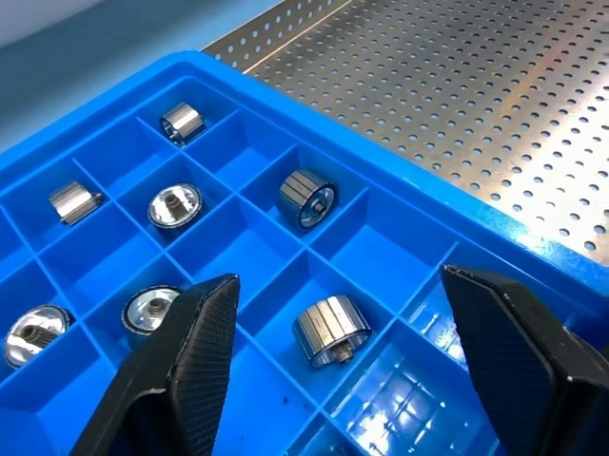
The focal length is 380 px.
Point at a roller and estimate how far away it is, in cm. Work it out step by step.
Pixel: (330, 329)
Edges: (301, 347), (363, 316)
Span in pixels = sqrt((363 - 301)^2 + (347 - 316)^2) = 69 px
Actual span: about 3.2 cm
Distance from the camera = focal length * actual span / span in pixels = 380 * 3.2 / 69 = 17.6 cm
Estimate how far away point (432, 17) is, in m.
0.389
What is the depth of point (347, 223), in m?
0.213
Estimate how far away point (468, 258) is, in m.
0.183
